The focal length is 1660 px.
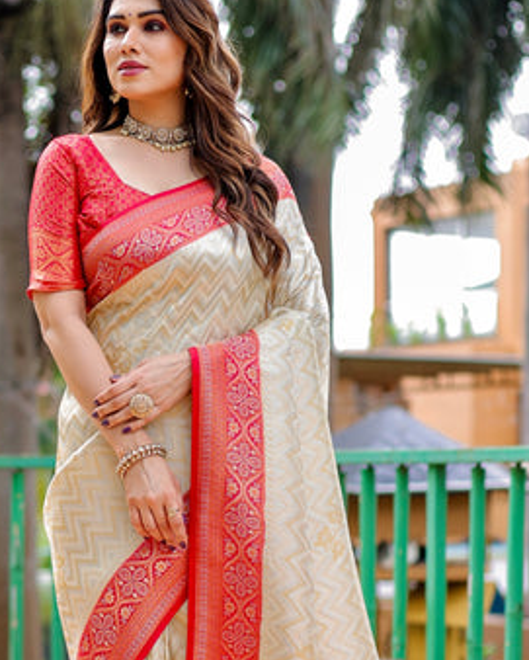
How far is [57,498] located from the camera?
2.82 meters

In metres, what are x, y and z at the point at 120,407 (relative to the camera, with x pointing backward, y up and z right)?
(-2.76, -0.13, -0.24)

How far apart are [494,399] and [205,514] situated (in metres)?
24.4

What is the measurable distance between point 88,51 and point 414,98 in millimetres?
13138

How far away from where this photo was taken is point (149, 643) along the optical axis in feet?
8.96

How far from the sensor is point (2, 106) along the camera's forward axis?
38.5 ft

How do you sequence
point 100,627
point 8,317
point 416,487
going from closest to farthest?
point 100,627 < point 416,487 < point 8,317

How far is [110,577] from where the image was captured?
278 cm

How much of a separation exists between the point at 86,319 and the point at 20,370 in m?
8.67

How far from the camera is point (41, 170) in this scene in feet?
9.51

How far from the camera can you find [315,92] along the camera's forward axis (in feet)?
37.1

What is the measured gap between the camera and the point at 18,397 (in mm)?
11348

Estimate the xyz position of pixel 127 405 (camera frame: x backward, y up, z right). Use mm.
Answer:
(-2758, -125, -228)

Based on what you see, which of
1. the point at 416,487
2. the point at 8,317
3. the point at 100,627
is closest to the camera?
the point at 100,627

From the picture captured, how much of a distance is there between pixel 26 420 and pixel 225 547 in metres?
8.84

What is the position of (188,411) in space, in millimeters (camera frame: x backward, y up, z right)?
(-2844, -139, -131)

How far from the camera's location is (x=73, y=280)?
2834 mm

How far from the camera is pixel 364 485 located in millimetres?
5005

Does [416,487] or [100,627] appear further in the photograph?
[416,487]

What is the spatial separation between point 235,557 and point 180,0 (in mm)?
974

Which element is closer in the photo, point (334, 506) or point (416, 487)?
point (334, 506)

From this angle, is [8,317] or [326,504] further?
[8,317]

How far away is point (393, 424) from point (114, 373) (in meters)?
7.50
